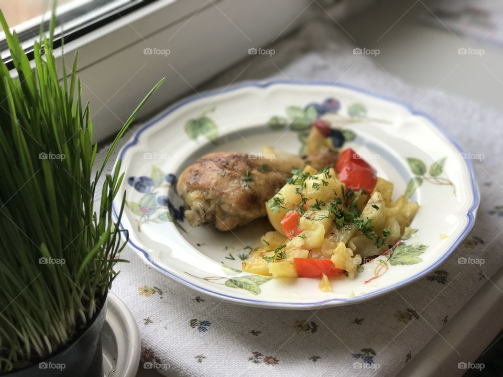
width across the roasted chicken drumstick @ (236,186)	5 cm
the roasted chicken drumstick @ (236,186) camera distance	56 cm
